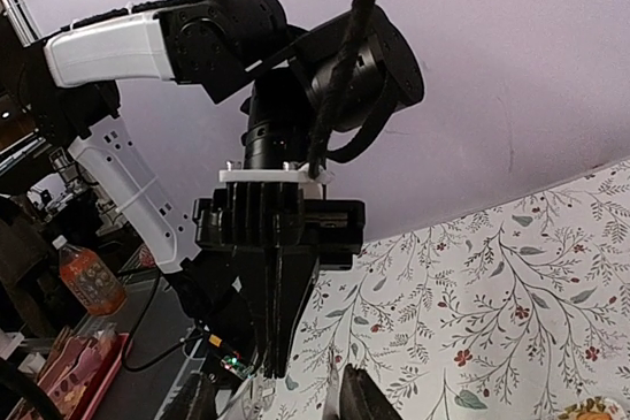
Advance the TCP 6 cm along its approach direction: would it remain short of the floral tray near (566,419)? Answer yes or no. No.
Vertically, in the gripper's view, how far is the floral tray from the jaws' center line in centimeters? A rough figure will do. Down: 16 cm.
Is the floral tray leftward or rightward of the gripper? Right.
